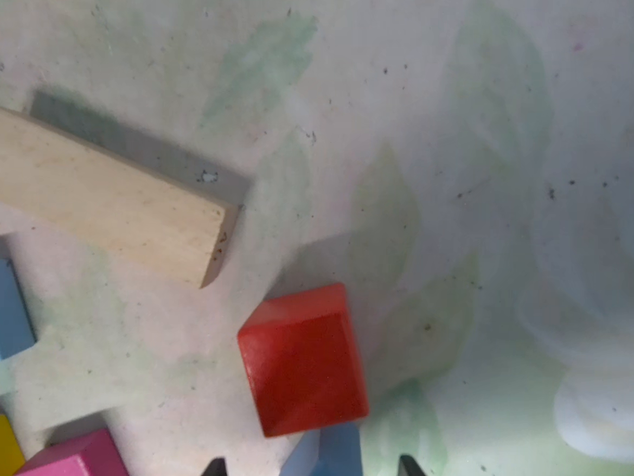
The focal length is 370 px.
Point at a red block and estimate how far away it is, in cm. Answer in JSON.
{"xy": [297, 344], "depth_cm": 9.2}
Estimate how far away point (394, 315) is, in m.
0.119
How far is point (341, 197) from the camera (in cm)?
11.4
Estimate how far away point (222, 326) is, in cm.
12.4
